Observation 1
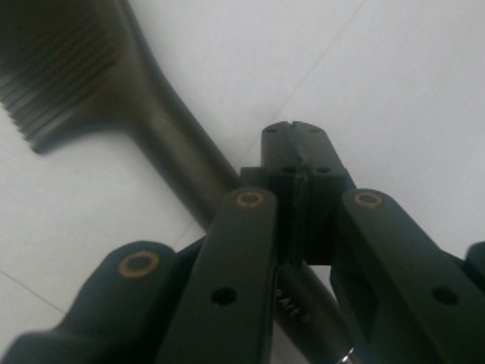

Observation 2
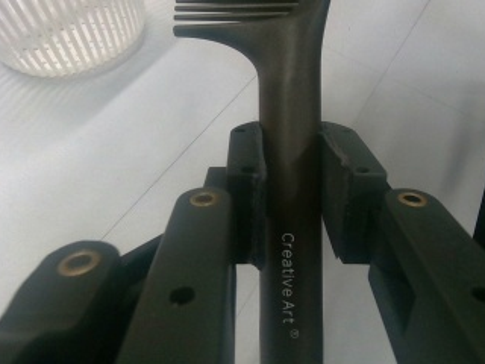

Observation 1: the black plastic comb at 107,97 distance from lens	9.6 centimetres.
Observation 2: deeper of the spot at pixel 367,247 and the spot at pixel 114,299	The spot at pixel 367,247.
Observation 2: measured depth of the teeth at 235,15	9.3 centimetres.
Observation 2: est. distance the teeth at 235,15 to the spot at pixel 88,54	20.6 centimetres.
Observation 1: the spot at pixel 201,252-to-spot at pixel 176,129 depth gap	3.1 centimetres.
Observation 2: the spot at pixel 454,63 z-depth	30.3 centimetres.
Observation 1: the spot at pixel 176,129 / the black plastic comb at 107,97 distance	2.1 centimetres.
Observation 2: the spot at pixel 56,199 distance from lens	21.7 centimetres.
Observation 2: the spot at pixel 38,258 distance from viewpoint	19.7 centimetres.
